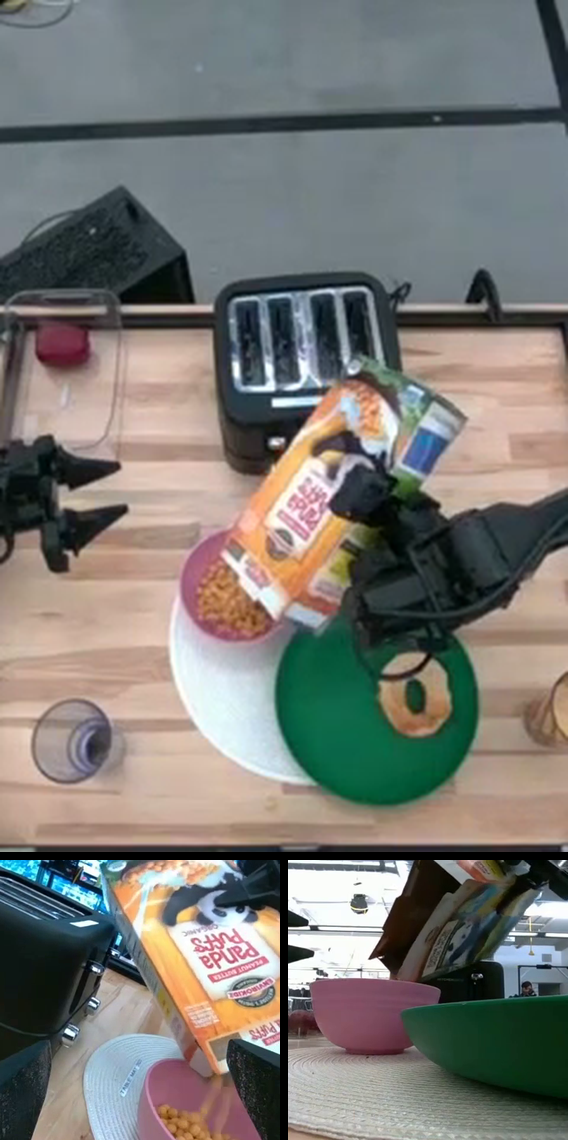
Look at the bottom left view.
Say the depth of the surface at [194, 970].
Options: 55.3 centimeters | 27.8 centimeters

27.8 centimeters

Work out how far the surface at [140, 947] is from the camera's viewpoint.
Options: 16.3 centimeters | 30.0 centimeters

30.0 centimeters

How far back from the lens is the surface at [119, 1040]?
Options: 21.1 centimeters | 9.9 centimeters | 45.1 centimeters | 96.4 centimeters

45.1 centimeters

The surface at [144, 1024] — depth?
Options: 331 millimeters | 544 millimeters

544 millimeters

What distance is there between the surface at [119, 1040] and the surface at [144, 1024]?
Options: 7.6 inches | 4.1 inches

4.1 inches

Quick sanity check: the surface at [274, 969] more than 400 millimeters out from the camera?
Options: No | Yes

No

